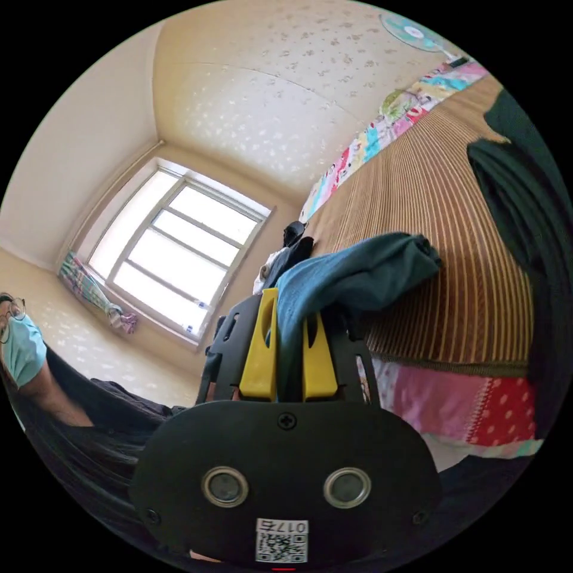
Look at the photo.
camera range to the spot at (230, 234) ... 215 cm
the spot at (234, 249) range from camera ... 214 cm
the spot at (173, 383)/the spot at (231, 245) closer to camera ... the spot at (173, 383)
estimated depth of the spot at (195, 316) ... 184 cm
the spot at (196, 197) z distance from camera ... 204 cm
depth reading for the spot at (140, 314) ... 150 cm
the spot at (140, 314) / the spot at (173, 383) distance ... 90 cm
